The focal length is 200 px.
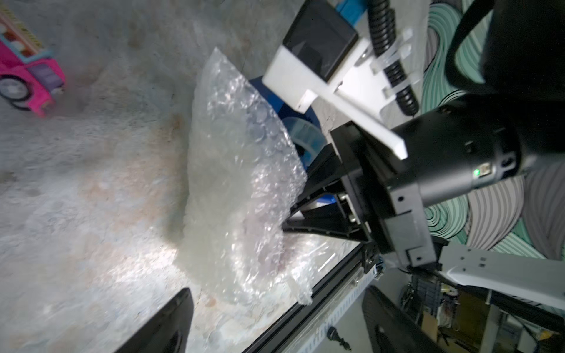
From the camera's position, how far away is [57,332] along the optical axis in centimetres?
14.2

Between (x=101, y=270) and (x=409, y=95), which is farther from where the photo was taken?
(x=101, y=270)

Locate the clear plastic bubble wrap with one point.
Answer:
(241, 183)

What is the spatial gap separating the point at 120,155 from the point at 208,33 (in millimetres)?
126

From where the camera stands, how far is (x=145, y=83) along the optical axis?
6.18 inches

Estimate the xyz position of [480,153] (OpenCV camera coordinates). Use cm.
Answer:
(11.1, -1.2, 10.9)

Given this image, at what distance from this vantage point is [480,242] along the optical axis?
57.5 cm

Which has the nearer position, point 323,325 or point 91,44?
point 91,44

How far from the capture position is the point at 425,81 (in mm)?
568

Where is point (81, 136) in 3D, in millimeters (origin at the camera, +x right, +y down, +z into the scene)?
(-137, -27, 137)

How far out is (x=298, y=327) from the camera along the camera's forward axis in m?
0.333

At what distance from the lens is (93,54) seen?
0.136 metres

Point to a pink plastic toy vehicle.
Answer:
(30, 73)

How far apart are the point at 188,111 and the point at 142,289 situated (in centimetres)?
15.1

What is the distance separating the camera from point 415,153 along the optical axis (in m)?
0.122

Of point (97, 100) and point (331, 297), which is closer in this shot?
point (97, 100)

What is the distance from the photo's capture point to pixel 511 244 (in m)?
0.532

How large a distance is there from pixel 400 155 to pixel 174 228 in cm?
18.9

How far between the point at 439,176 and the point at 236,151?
0.120 metres
